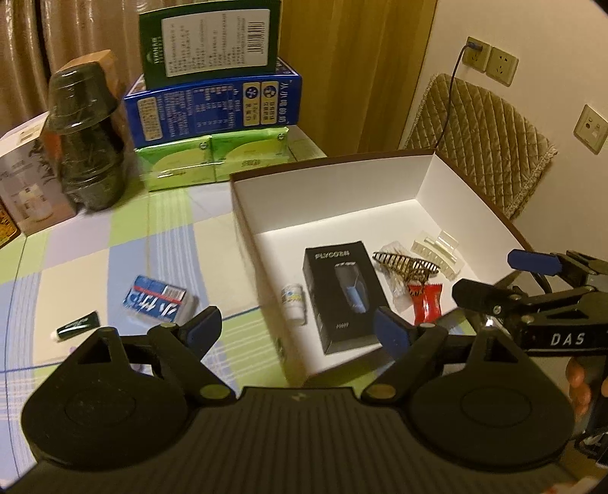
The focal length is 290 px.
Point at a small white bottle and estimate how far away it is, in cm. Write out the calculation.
Position in the image: (295, 304)
Edge pixels: (291, 284), (296, 325)
Span in pixels = sqrt((296 - 291)^2 + (325 - 284)^2) = 41 px
Real span: about 4.7 cm
Depth = focal length * real span / span in pixels = 290 * 4.7 / 41 = 33.2 cm
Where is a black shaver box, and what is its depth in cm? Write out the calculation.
Position in the image: (342, 296)
Edge pixels: (311, 303), (381, 286)
Span in pixels = sqrt((381 - 311)^2 + (303 - 286)^2) = 72 px
Real span: about 8.3 cm
Depth = focal length * real span / span in pixels = 290 * 8.3 / 72 = 33.4 cm
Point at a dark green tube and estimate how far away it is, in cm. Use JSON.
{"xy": [78, 325], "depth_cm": 27.3}
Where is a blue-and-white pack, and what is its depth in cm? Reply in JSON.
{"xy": [157, 300], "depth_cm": 29.5}
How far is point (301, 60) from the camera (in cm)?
55.7
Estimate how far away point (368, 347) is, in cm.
29.8
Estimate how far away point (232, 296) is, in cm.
34.6
